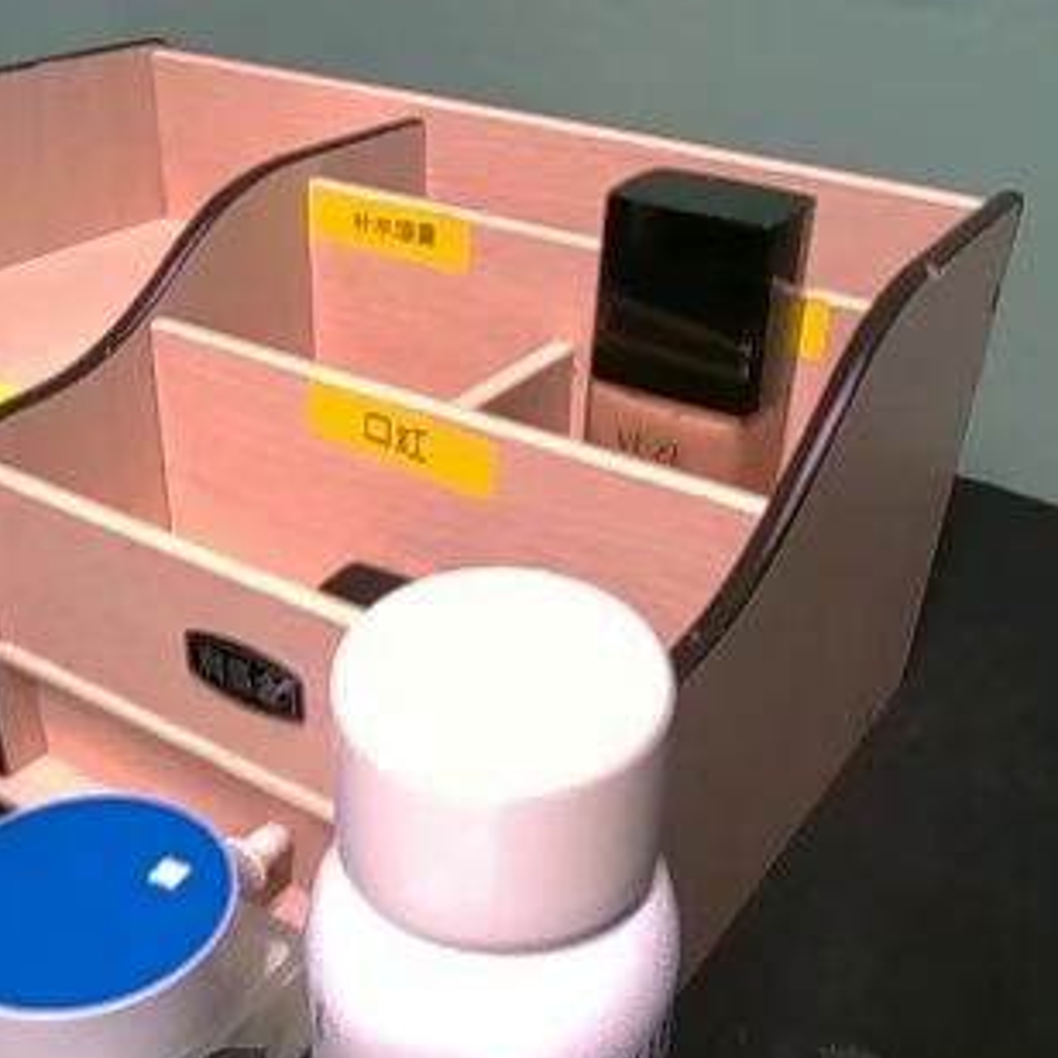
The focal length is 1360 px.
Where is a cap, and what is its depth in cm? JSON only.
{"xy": [499, 695], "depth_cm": 13.6}
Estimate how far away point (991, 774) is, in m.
0.352
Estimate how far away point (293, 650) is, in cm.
25.3
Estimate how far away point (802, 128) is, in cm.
48.6
